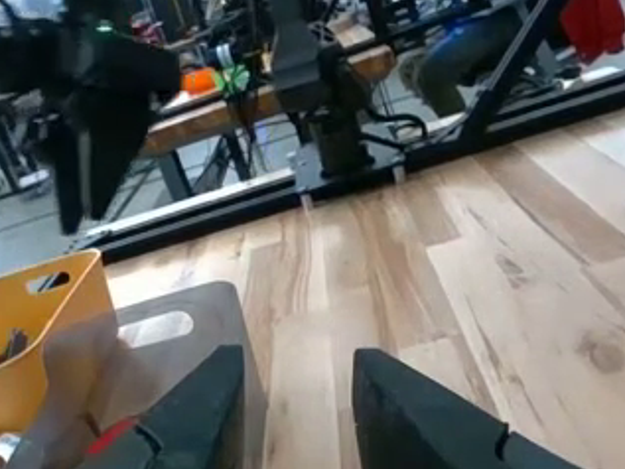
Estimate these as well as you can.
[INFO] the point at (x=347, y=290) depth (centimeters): 53.2
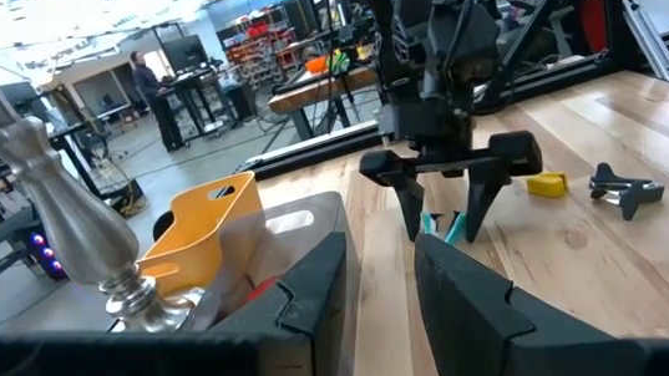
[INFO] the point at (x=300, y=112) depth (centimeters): 171.7
